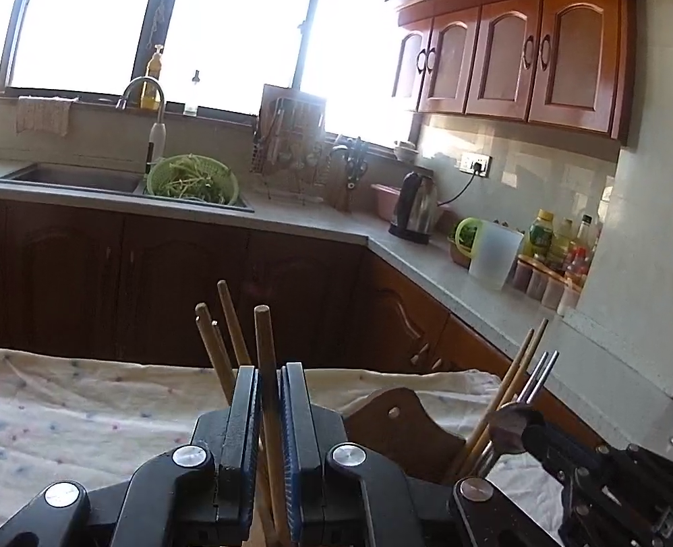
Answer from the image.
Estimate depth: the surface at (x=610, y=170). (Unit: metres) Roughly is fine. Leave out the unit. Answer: 1.03
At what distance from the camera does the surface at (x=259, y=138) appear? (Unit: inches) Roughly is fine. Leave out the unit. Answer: 56
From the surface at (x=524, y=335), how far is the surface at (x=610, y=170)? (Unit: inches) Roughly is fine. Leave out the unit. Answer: 27
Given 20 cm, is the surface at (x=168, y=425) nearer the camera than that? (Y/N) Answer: N
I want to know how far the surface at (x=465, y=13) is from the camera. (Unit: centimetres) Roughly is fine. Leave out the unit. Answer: 125
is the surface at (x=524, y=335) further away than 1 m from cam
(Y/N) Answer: N
